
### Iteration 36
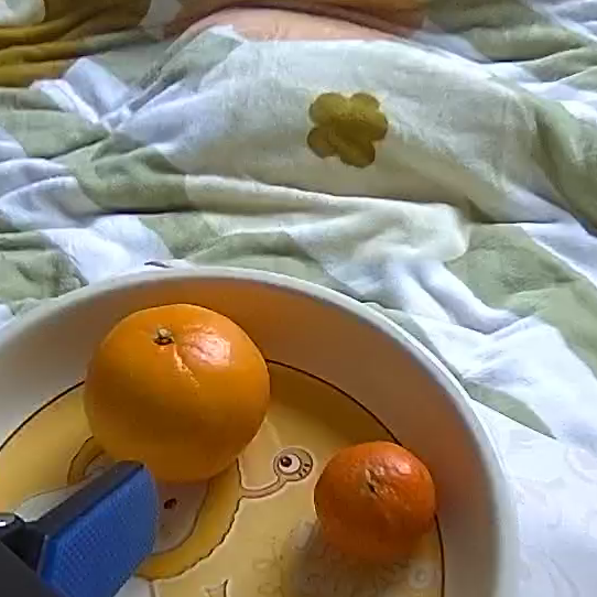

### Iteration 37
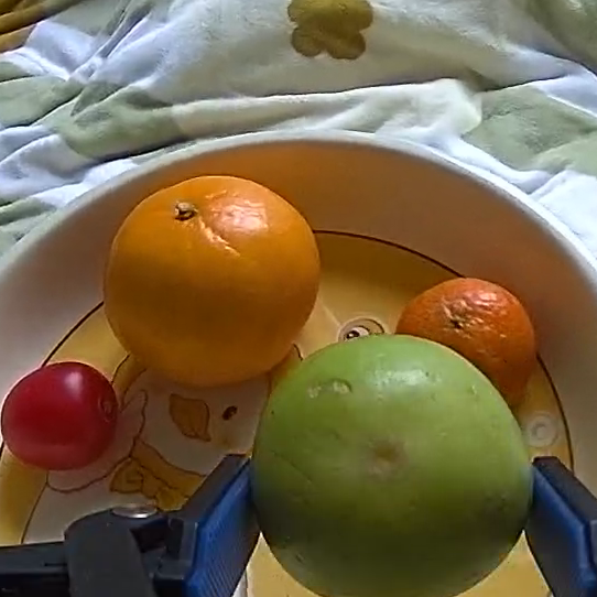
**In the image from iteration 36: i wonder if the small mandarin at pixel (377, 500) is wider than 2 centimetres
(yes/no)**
Yes

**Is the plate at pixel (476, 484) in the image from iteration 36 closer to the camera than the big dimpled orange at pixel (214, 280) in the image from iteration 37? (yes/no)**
No

